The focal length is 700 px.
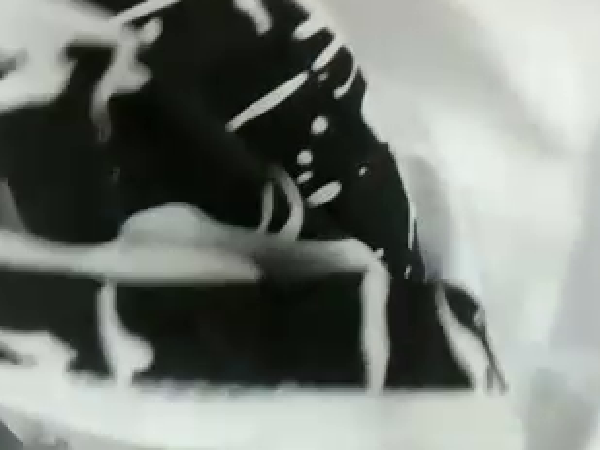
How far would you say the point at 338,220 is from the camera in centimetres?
9.7

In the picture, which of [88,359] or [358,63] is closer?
[88,359]

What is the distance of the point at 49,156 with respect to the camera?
0.270ft

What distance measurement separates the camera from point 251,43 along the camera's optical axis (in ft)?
0.29

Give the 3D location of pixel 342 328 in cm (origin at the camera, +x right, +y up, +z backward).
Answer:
(0.5, -1.3, -8.7)

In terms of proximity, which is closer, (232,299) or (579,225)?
(232,299)

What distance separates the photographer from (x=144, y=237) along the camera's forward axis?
8.6cm

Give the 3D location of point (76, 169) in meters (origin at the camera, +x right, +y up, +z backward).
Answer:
(-0.027, 0.007, -0.083)

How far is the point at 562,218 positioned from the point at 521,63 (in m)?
0.03

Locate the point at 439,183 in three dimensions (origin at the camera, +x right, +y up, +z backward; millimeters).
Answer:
(23, 6, -111)

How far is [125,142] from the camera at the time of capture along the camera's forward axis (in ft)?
0.28

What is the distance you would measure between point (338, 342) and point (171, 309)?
21 millimetres

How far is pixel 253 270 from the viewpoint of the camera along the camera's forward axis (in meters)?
0.09

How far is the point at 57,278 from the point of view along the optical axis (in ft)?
0.27

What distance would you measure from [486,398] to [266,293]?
0.03m

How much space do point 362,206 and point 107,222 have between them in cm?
3.5

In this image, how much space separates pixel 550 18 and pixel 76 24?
70mm

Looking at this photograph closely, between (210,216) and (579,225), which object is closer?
(210,216)

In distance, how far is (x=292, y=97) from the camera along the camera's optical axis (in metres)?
0.09

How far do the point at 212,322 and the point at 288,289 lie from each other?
1.0 cm

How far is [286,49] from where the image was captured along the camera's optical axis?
9.0cm
